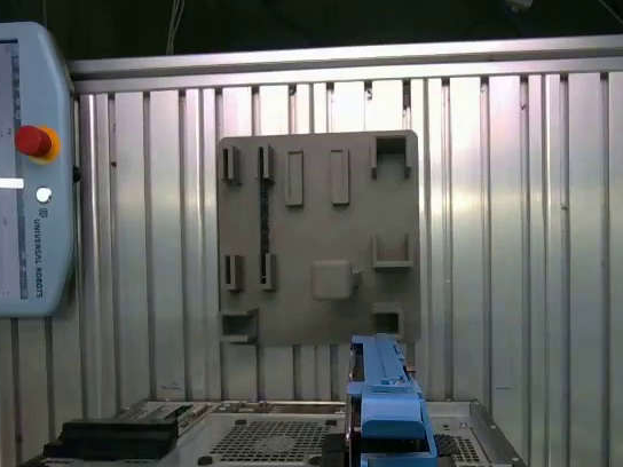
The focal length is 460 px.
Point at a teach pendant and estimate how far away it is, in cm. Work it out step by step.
Pixel: (26, 172)
Endpoints: (33, 23), (33, 316)
Size in the image = 316 - 23 = 293 px
Actual size: about 29.4 cm
Distance = focal length * actual size / size in the image = 460 * 29.4 / 293 = 46.2 cm
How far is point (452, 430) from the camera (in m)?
0.420
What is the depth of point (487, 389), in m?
0.469
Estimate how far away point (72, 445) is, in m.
0.338
